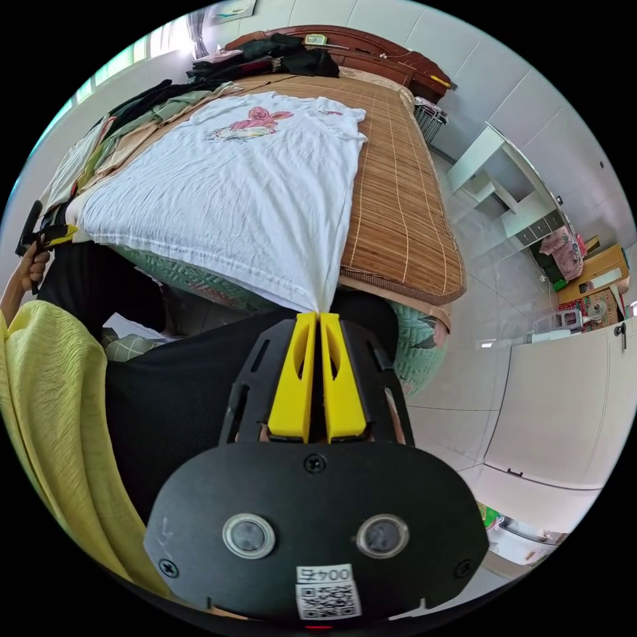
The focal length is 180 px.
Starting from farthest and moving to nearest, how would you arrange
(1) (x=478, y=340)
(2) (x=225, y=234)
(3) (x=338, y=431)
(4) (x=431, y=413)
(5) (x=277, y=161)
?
1. (1) (x=478, y=340)
2. (4) (x=431, y=413)
3. (5) (x=277, y=161)
4. (2) (x=225, y=234)
5. (3) (x=338, y=431)

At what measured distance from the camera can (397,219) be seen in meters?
0.235

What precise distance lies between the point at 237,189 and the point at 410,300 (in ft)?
0.881

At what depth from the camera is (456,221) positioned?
118.6 cm

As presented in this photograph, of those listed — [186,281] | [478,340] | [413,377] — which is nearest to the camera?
[186,281]

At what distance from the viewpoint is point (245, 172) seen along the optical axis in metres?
0.206

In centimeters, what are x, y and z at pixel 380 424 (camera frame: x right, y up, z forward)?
(2.2, -3.7, 5.9)

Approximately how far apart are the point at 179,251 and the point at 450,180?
88.02 inches

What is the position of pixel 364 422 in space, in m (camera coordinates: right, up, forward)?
(0.016, -0.036, 0.061)

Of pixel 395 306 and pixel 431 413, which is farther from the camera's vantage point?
pixel 431 413

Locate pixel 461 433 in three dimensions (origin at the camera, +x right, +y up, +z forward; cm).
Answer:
(88.5, -69.0, 82.7)

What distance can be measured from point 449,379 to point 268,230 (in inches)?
44.81

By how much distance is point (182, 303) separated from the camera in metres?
0.720

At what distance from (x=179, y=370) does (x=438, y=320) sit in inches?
13.22

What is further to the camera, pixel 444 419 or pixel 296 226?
pixel 444 419

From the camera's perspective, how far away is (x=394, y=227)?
0.223 metres

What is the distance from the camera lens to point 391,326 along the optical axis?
0.221 metres

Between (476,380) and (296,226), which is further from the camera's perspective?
(476,380)

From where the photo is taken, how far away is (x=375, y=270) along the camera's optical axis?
0.209m

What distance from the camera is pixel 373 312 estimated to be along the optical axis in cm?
21.2

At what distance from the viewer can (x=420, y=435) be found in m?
0.793

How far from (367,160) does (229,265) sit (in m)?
0.359

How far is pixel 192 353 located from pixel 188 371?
22mm
